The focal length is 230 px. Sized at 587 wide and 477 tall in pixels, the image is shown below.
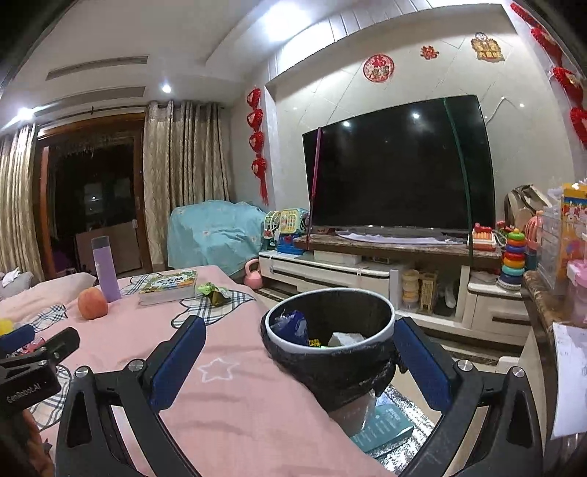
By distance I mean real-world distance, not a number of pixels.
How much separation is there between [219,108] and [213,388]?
322.0cm

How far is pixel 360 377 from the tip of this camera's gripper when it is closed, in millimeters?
173

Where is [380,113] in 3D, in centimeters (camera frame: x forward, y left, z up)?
(106.0, -47.2, 79.4)

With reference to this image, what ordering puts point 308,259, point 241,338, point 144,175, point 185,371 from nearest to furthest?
1. point 185,371
2. point 241,338
3. point 308,259
4. point 144,175

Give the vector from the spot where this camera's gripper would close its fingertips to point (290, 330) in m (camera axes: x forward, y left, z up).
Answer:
(0.184, 0.012, -0.077)

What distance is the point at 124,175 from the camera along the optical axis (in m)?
2.728

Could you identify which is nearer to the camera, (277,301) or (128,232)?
(277,301)

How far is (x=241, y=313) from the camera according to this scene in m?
0.410

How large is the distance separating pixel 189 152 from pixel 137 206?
89.0 cm

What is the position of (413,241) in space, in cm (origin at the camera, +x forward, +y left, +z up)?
(105.8, -59.5, 5.3)

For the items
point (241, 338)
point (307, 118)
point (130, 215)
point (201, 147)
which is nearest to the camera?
point (241, 338)

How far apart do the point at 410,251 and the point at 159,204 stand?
2.460 metres

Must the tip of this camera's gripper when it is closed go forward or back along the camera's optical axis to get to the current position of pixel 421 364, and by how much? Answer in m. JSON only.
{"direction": "back", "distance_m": 0.055}

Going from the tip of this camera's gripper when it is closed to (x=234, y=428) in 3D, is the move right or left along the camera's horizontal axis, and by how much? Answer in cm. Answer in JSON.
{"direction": "left", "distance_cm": 6.2}

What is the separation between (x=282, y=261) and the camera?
167.6cm

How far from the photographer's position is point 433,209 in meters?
0.993

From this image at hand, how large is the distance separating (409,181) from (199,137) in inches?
97.55

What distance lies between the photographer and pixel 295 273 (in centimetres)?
158.1

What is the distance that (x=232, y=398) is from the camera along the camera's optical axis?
0.667ft

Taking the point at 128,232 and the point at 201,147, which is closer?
the point at 201,147

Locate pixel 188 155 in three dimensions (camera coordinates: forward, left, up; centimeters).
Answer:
(230.7, 131.0, 115.2)

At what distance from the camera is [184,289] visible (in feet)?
1.697

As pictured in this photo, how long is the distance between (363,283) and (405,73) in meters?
1.385

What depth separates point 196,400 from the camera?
195mm

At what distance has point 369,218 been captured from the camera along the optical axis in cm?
129.8

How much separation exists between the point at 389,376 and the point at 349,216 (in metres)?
1.227

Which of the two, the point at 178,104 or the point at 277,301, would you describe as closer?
the point at 277,301
